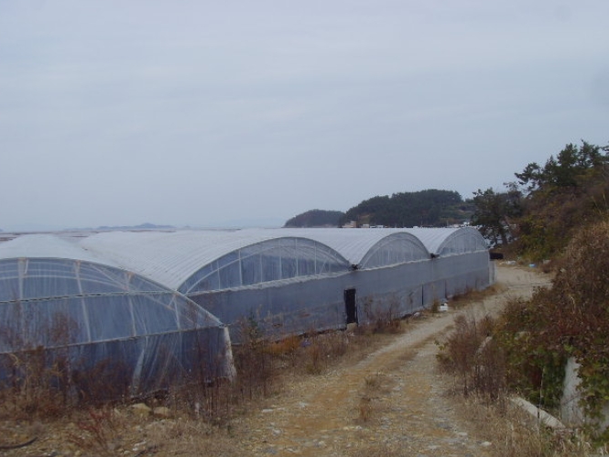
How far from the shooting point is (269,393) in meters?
8.72

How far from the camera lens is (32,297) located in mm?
8910

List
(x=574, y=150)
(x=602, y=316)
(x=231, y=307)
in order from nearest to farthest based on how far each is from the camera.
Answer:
(x=602, y=316) < (x=231, y=307) < (x=574, y=150)

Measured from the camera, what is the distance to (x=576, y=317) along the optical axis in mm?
7064

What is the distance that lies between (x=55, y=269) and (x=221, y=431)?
4.73 meters

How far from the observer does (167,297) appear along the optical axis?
10.1m

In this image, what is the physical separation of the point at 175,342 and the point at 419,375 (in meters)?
4.45

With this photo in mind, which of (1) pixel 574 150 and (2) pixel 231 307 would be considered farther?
(1) pixel 574 150

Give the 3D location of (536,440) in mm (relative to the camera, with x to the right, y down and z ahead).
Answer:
(2289, 2092, 5457)

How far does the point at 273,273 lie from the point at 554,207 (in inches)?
973

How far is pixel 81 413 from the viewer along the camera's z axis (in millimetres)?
6842

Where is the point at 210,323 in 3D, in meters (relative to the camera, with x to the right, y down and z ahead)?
(-1.75, 1.77, 10.25)

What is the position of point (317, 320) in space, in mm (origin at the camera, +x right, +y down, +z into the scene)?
(355, 2567, 15334)

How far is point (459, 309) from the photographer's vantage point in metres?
20.1

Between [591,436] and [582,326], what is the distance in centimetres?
150

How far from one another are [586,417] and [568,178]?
3140 centimetres

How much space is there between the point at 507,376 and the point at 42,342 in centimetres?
674

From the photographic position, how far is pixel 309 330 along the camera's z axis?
14.8 m

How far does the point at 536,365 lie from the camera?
7.54 m

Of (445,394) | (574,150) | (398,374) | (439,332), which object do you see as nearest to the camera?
(445,394)

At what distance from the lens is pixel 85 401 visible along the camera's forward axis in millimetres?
7354

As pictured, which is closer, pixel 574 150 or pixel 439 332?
pixel 439 332
